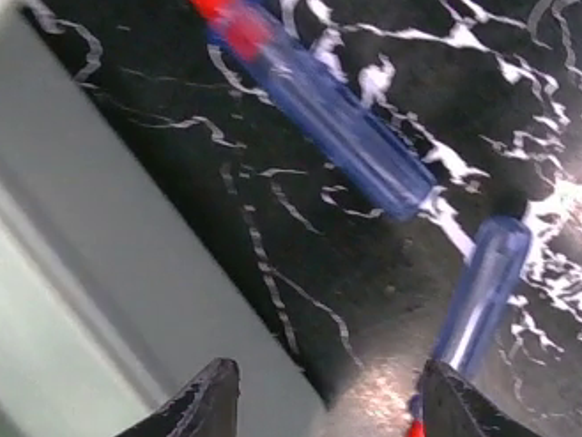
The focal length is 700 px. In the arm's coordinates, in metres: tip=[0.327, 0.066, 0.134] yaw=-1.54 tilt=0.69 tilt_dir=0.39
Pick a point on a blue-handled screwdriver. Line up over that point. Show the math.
Blue-handled screwdriver: pixel (382, 167)
Going straight down, the gripper lands at: (426, 273)
Gap right in the image: about -0.013 m
Gap up in the image: about 0.040 m
Image right, in the arm's axes = (cos(yaw), sin(yaw)) = (cos(-1.54), sin(-1.54)) = (0.031, -1.000)
Image up, in the arm's axes = (-sin(yaw), cos(yaw)) = (1.000, 0.031)
Move = gap right * image right + gap up * image up = -0.013 * (0.031, -1.000) + 0.040 * (1.000, 0.031) = (0.040, 0.014) m
New position = tip + move = (0.327, 0.066) + (0.040, 0.014) = (0.367, 0.080) m
Distance to move = sqrt(0.040^2 + 0.014^2) = 0.042 m
Already lined up (within 0.02 m)? 0.042 >= 0.02, so no
